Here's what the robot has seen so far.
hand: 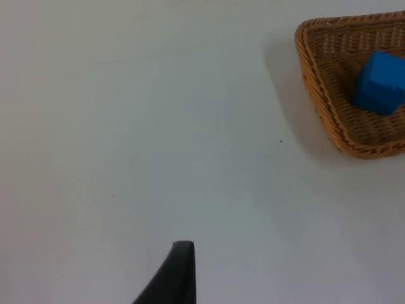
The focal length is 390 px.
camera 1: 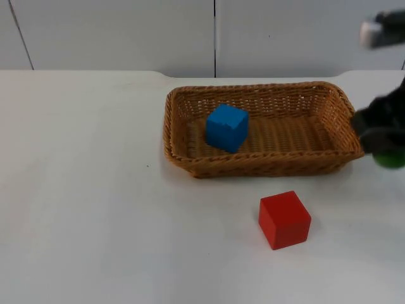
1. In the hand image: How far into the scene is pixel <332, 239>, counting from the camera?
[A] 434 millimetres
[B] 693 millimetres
[A] 434 millimetres
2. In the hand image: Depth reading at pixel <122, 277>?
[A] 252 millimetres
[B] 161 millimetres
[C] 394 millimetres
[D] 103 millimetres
[C] 394 millimetres
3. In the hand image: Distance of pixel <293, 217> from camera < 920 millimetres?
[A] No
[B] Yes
[B] Yes
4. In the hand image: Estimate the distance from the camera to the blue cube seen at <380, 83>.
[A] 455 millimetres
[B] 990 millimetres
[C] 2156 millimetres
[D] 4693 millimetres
[A] 455 millimetres
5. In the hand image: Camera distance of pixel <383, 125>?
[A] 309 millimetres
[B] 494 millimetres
[B] 494 millimetres
